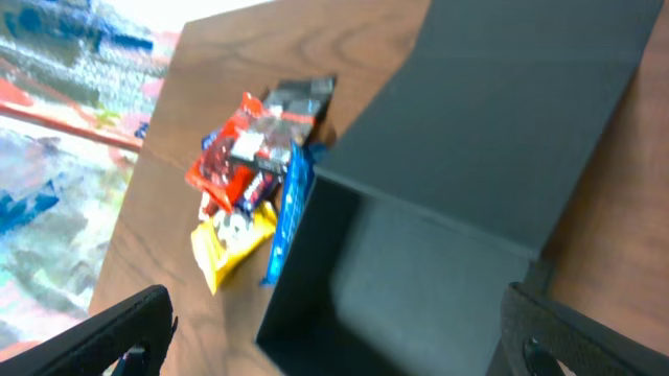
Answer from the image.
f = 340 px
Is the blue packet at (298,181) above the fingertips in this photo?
Yes.
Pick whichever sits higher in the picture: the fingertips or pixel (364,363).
The fingertips.
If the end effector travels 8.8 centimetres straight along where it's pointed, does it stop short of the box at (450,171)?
Yes.
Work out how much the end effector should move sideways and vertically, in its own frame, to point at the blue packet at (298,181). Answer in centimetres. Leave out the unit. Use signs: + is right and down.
(-4.0, 8.6)
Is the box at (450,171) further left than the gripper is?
No.
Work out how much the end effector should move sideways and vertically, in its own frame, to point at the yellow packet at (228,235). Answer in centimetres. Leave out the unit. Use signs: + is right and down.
(-14.8, 19.1)
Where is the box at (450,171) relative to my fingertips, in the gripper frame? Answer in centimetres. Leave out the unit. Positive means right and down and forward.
(8.9, 2.6, 16.8)
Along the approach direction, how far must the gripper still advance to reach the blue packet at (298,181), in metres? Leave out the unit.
0.288
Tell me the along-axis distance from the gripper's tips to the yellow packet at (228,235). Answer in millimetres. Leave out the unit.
334
